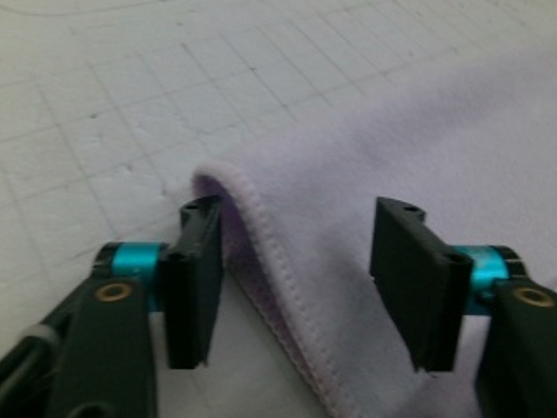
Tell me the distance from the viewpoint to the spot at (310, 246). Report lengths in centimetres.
9.8 centimetres.

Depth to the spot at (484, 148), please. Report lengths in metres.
0.167 metres.

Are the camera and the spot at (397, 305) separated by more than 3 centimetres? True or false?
True.

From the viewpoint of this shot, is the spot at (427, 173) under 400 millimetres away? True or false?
True.

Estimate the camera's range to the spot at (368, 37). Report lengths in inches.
7.7 inches.

